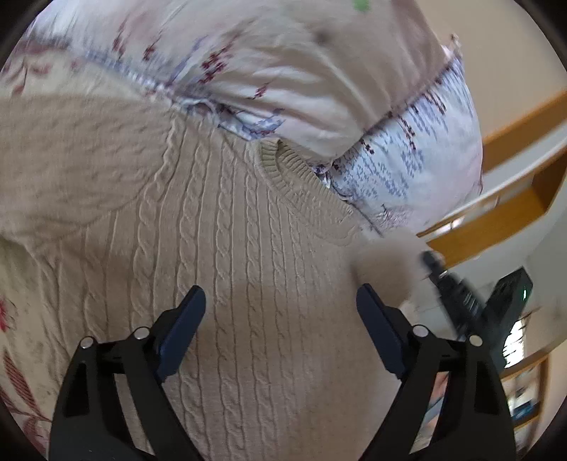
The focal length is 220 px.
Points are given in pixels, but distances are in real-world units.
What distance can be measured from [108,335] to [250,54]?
230 mm

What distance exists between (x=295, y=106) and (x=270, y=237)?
0.143 meters

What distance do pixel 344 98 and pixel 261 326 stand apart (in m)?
0.256

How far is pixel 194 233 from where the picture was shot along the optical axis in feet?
0.471

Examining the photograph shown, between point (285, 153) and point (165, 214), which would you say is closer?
point (165, 214)

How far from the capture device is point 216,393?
10.3 centimetres

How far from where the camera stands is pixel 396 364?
6.4 centimetres

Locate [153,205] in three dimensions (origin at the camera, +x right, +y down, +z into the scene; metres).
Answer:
(-0.085, -0.017, 0.126)

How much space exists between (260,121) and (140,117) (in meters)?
0.131

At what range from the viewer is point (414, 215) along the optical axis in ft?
1.472

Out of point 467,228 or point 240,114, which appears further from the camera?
point 467,228

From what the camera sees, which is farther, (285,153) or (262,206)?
(285,153)

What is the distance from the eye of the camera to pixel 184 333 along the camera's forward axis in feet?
0.257

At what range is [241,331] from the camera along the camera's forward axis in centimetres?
13.8

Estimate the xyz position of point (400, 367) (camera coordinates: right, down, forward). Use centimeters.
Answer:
(4.4, 5.0, 6.0)

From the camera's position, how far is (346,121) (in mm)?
250

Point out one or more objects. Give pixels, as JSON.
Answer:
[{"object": "beige cable-knit sweater", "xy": [219, 227]}, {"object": "floral bedsheet", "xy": [17, 319]}]

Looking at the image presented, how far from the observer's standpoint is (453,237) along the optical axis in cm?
138.1
